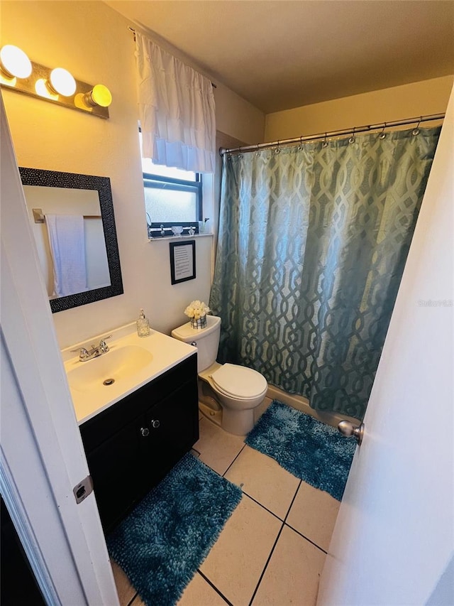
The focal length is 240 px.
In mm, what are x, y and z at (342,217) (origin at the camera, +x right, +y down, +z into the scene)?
(722, -530, 1522)

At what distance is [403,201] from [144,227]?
58.9 inches

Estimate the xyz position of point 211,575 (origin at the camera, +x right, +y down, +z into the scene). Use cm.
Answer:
(-7, 123, 110)

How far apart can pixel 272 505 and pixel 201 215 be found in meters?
2.01

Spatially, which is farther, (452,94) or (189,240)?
(189,240)

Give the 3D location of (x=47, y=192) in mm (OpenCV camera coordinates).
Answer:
(-797, -489, 1089)

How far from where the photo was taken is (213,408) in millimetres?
1944

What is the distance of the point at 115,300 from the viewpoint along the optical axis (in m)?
1.45

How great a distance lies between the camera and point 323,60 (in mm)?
1447

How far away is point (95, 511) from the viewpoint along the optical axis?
24.5 inches

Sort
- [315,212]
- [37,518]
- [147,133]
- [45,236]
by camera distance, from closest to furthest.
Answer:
[37,518]
[45,236]
[147,133]
[315,212]

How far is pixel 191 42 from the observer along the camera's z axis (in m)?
1.33

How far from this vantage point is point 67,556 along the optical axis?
57 centimetres

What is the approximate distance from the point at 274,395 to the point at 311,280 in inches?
42.5

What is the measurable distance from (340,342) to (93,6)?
221 cm

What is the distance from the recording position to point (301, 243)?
5.63 feet

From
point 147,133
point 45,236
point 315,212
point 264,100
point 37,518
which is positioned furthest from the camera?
point 264,100

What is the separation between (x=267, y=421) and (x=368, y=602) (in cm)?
152

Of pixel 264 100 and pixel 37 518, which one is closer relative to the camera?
pixel 37 518

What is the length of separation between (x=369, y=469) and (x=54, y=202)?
4.99ft

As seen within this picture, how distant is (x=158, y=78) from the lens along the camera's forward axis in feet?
4.35

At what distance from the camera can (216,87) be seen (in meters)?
1.68

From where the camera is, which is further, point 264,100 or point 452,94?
point 264,100
